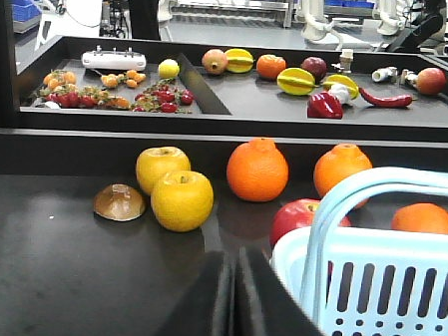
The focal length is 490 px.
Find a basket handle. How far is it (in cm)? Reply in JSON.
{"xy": [375, 180], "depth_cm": 24.5}
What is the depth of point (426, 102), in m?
1.373
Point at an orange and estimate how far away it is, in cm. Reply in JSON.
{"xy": [257, 172], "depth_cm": 72.5}
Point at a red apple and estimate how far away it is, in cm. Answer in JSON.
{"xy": [430, 81], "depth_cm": 139.4}
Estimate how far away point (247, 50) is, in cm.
157.9
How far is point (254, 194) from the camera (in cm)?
73.7
